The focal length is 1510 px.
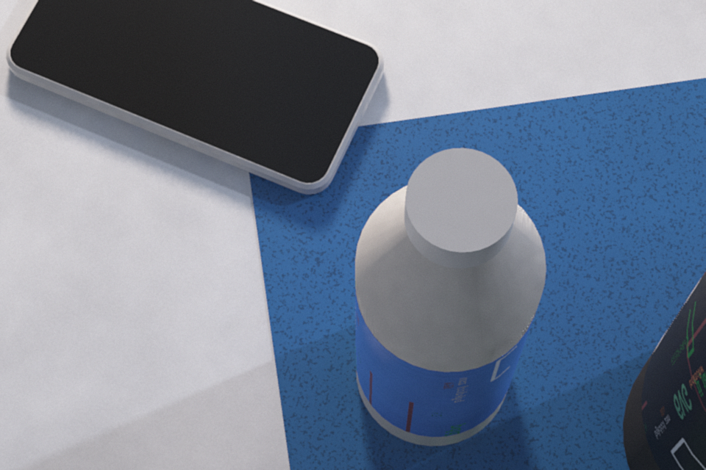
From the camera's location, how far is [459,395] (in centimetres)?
48.6

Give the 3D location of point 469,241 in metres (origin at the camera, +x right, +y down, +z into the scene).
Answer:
(0.031, 0.002, 0.398)

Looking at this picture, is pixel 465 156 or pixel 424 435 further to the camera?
pixel 424 435

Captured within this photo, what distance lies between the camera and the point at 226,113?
0.59m

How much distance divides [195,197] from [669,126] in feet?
0.62

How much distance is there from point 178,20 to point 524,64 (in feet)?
0.46

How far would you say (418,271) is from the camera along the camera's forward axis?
422 millimetres

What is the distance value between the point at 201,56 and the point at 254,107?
0.03 meters

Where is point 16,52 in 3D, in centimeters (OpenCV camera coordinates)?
(-13.4, -7.3, 60.2)

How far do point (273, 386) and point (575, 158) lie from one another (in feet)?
0.49

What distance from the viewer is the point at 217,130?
59.0 centimetres

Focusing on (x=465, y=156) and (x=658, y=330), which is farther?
(x=658, y=330)

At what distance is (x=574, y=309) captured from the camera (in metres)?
0.57

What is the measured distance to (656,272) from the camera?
57.7 cm

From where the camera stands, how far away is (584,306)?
57.3cm

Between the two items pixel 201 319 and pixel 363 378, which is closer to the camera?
pixel 363 378

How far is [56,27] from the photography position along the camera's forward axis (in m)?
0.61
